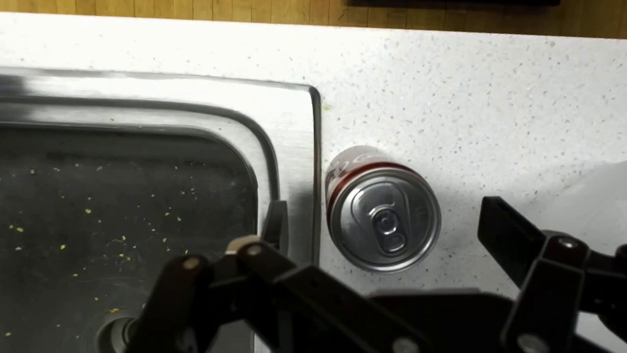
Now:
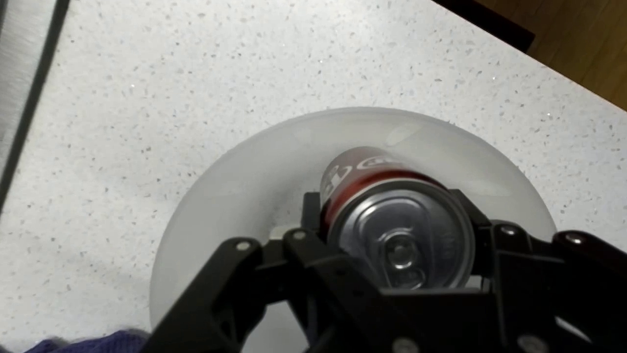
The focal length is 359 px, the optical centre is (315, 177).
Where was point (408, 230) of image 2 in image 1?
moved
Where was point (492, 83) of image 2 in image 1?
out of view
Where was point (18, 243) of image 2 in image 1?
out of view
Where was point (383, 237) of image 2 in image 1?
moved
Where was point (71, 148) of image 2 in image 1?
hidden
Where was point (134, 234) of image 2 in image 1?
hidden
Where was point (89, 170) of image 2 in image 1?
hidden
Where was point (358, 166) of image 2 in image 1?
moved
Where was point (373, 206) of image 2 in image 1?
moved
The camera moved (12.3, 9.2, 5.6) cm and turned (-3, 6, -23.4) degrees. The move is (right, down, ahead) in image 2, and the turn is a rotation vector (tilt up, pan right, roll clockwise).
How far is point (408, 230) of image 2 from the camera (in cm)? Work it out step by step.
In image 1: it moved, so can't triangulate
Depth by eye ≈ 13.8 cm
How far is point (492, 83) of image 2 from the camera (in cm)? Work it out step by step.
In image 1: out of view, so can't triangulate
Depth by eye ≈ 23.9 cm
